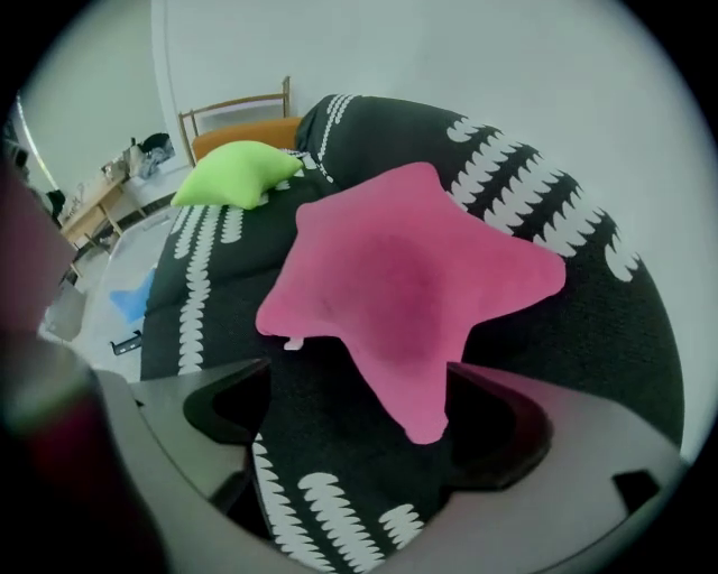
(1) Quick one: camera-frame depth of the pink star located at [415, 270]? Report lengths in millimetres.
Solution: Somewhere near 120 millimetres.
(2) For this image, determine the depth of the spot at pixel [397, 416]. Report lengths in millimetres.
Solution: About 126 millimetres from the camera.
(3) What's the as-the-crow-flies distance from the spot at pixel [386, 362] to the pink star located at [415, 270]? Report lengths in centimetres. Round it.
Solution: Best guess: 8 centimetres.
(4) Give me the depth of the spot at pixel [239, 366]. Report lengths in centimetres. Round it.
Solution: The spot at pixel [239, 366] sits about 8 centimetres away.
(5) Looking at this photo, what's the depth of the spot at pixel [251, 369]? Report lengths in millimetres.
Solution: Roughly 82 millimetres.
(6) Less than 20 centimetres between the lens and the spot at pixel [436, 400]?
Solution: Yes.
